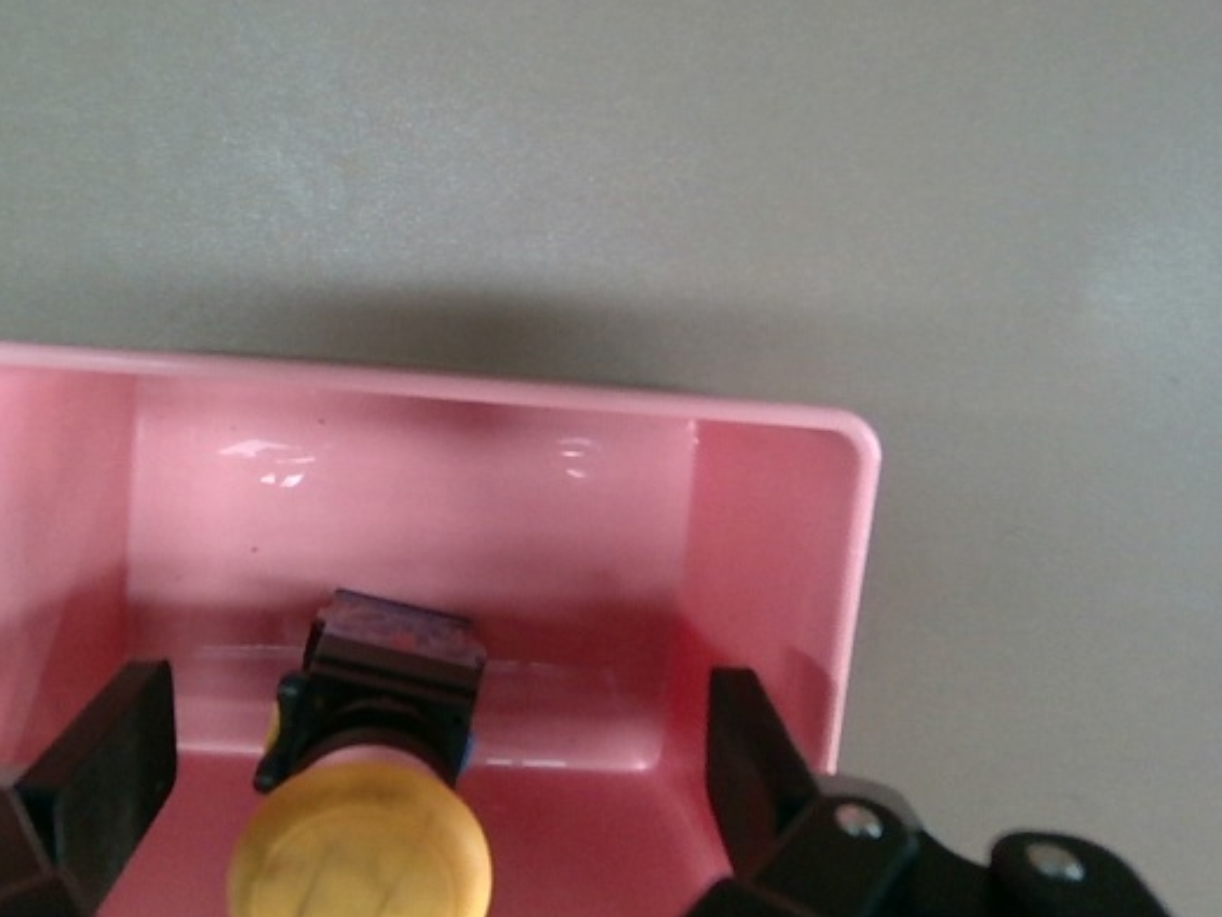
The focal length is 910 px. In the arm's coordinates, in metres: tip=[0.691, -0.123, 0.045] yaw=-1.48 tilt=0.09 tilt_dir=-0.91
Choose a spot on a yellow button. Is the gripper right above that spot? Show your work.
Yellow button: at (363, 852)
Spot straight below the gripper: (449, 689)
Offset right in the picture ≈ -0.013 m
Offset up in the picture ≈ -0.008 m
Picture right, in the arm's axes = (cos(yaw), sin(yaw)) = (cos(-1.48), sin(-1.48)) = (0.091, -0.996)
Picture up, in the arm's axes = (-sin(yaw), cos(yaw)) = (0.996, 0.091)
Move = offset right × picture right + offset up × picture up = -0.013 × (0.091, -0.996) + (-0.008) × (0.996, 0.091) = (-0.009, 0.012) m
Goal = tip + move = (0.691, -0.123) + (-0.009, 0.012) = (0.682, -0.111) m
Length of the move = √((-0.009)² + 0.012²) = 0.015 m
Lined up (within 0.02 m)? 0.015 < 0.02, so yes
